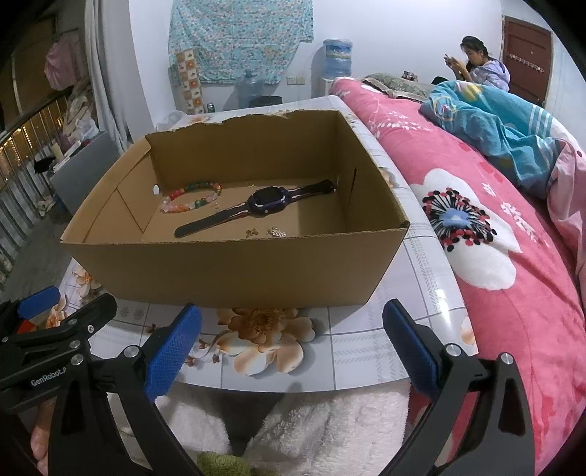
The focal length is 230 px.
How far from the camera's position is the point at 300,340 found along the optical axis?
19.2 cm

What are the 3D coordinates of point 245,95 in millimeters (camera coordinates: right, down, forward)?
(-391, -1304, 1664)

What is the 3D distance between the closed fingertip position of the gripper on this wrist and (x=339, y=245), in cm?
4.5

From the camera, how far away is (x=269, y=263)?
0.479 feet

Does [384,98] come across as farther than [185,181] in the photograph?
Yes

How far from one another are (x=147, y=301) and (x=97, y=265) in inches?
3.16

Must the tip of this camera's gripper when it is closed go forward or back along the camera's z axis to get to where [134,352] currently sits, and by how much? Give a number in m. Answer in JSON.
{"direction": "back", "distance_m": 0.070}

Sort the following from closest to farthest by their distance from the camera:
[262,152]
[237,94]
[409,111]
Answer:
[262,152]
[409,111]
[237,94]

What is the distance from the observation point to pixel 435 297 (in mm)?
192

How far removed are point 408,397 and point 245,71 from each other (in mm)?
2326

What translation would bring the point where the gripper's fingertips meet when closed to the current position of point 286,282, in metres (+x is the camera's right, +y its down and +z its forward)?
(-0.003, -0.006, 0.039)

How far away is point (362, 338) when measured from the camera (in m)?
0.188

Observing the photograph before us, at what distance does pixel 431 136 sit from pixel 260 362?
568mm

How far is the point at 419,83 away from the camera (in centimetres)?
67.3

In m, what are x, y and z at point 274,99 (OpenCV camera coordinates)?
(-0.125, -1.176, 1.593)

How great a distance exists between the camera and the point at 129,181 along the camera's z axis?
246 mm

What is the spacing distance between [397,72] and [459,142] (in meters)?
1.797

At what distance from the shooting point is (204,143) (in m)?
0.290

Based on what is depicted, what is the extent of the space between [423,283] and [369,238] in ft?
0.422

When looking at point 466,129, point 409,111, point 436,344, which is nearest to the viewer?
point 436,344

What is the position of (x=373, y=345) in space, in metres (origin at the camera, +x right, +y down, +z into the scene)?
(0.077, 0.095, 0.182)

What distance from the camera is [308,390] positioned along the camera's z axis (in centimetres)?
16.1

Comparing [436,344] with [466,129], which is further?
[466,129]

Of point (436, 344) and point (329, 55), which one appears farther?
point (329, 55)

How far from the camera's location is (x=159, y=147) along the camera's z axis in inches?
11.21

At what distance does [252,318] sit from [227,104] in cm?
225.9

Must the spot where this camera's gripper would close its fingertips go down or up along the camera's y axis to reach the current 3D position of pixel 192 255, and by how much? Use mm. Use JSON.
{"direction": "up", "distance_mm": 28}
